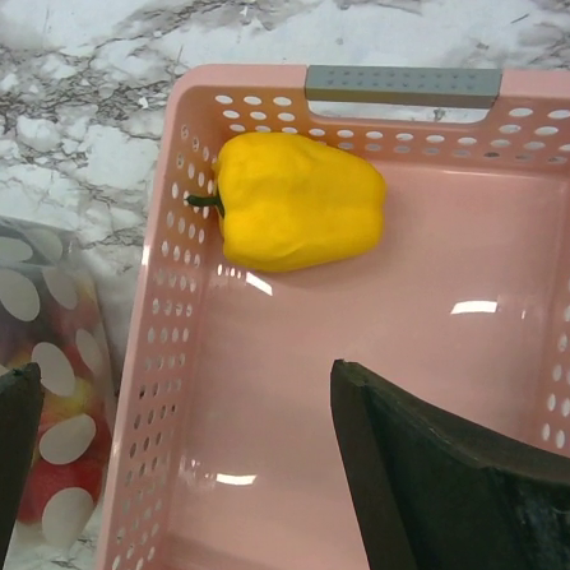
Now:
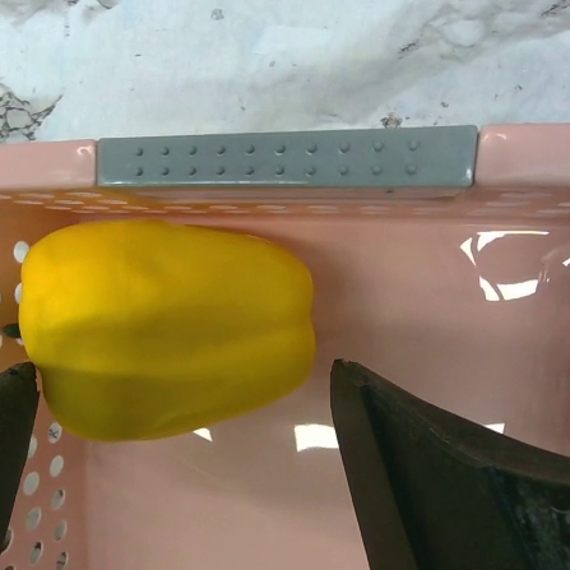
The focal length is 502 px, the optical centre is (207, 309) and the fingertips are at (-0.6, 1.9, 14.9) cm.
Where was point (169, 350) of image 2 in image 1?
[309, 202]
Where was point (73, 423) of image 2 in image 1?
[244, 240]
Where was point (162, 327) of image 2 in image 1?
[308, 186]
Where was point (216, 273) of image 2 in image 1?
[341, 162]
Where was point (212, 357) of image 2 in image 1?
[331, 212]
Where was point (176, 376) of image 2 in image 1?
[310, 219]
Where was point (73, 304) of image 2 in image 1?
[262, 165]
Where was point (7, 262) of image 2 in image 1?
[200, 156]
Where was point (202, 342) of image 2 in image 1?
[327, 201]
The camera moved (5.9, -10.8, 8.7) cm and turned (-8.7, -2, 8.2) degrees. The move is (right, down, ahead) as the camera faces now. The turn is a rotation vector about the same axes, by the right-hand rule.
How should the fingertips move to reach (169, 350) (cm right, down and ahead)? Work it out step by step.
Same point in image 1: (309, 202)
Lens distortion: small
Without the rotation = (309, 202) rotated by (8.7, 2, -8.2) degrees = (310, 102)
Disparity in y = 102 - 350 = -248 px
Pixels from centre = 102 - 309 = -207 px
Depth = (focal length · move down - pixels from centre · move ahead) / disparity = (502 · (-10.8) - (-207) · 8.7) / (-248) = (-5421.6 - (-1800.9)) / (-248) = -3620.7 / (-248) = 14.6 cm
Right of the camera = (x - centre x) · depth / focal length = (169 - 207) · 14.6 / 502 = -1.1 cm
Down from the camera = (y - centre y) · depth / focal length = (350 - 309) · 14.6 / 502 = 1.2 cm
From the fingertips = (right, down, depth) - fingertips = (-1.1, 1.2, 14.6) - (-0.6, 1.9, 14.9) = (-0.5, -0.7, -0.3) cm
Between the fingers? yes
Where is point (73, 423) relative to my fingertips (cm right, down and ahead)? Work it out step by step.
Same point in image 1: (244, 240)
Lens distortion: small
Without the rotation = (244, 240) rotated by (8.7, 2, -8.2) degrees = (247, 154)
Disparity in y = 154 - 423 = -269 px
Pixels from centre = 154 - 309 = -155 px
Depth = (focal length · move down - pixels from centre · move ahead) / disparity = (502 · (-10.8) - (-155) · 8.7) / (-269) = (-5421.6 - (-1348.5)) / (-269) = -4073.1 / (-269) = 15.1 cm
Right of the camera = (x - centre x) · depth / focal length = (73 - 207) · 15.1 / 502 = -4.0 cm
Down from the camera = (y - centre y) · depth / focal length = (423 - 309) · 15.1 / 502 = 3.4 cm
From the fingertips = (right, down, depth) - fingertips = (-4.0, 3.4, 15.1) - (-0.6, 1.9, 14.9) = (-3.4, 1.5, 0.2) cm
Between the fingers? maybe
